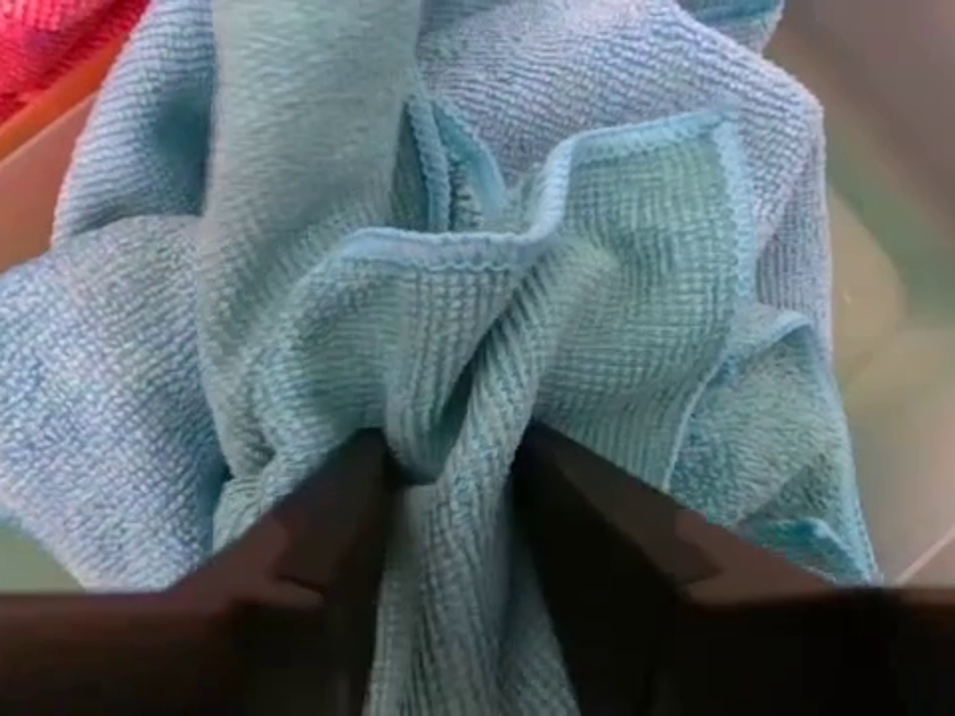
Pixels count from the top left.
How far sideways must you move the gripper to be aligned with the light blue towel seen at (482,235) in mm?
2 mm right.
